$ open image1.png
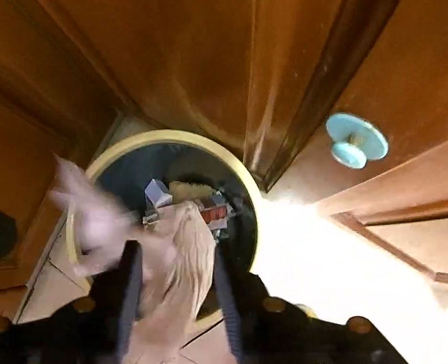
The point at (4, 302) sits 42 centimeters from the camera.
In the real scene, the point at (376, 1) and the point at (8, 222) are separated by 15 centimeters, point to point.
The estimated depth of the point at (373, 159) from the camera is 15 centimeters.
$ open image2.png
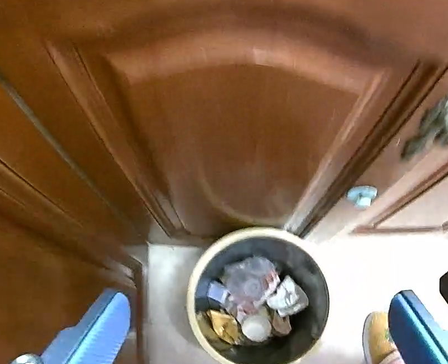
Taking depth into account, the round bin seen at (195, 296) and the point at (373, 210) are 31 centimeters apart.
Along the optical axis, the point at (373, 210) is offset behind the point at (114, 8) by 33 centimeters.
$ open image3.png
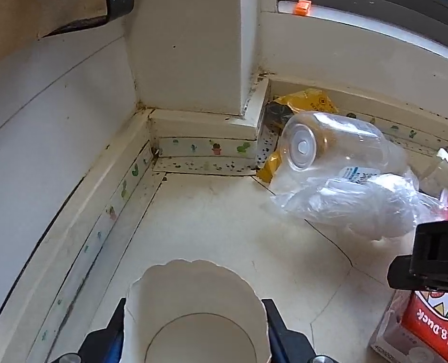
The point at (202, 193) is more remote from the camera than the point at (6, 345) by 13 centimeters.
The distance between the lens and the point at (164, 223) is 20 centimeters.
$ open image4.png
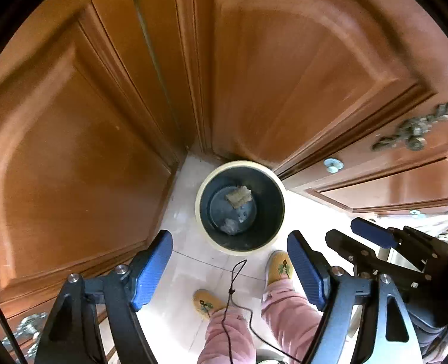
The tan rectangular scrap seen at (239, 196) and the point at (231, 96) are 43 centimeters apart.
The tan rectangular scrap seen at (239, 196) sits 64 centimeters from the camera.
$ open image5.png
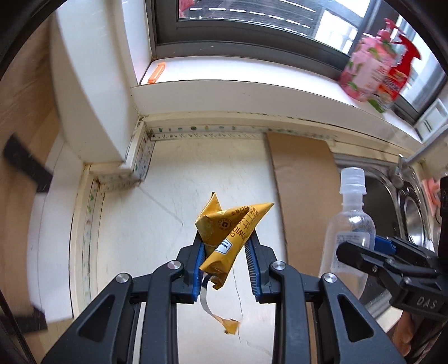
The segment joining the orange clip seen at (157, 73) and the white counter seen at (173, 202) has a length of 23 centimeters.
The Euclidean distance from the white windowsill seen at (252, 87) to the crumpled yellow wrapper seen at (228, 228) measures 25 centimeters.
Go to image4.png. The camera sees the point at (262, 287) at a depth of 62 centimeters.
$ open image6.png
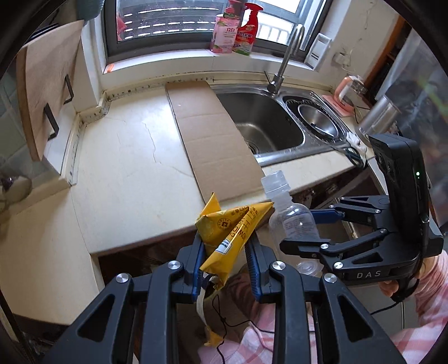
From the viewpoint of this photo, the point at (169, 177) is 38 centimeters away.
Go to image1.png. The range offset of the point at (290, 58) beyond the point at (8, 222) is 4 centimeters.
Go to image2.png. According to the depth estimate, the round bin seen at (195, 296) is 52 centimeters from the camera.
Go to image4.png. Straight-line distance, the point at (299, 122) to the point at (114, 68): 26 centimeters.
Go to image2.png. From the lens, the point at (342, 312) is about 71 centimeters away.
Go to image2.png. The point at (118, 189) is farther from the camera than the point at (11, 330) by 23 centimeters.
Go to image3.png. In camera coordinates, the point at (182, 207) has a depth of 21 centimeters.
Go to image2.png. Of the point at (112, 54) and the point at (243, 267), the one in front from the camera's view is the point at (112, 54).
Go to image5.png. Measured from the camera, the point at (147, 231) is 25 centimeters away.
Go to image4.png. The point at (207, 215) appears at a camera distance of 60 centimeters.
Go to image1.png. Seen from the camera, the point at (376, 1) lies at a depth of 7 centimeters.
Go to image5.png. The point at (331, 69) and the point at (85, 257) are 66 centimeters apart.
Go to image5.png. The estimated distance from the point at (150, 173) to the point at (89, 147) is 12 centimeters.
